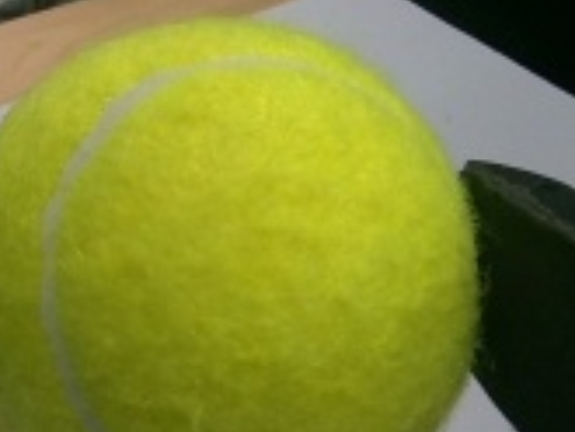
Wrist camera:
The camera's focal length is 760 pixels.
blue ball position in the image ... No blue ball visible
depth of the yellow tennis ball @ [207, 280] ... 7.9 centimetres
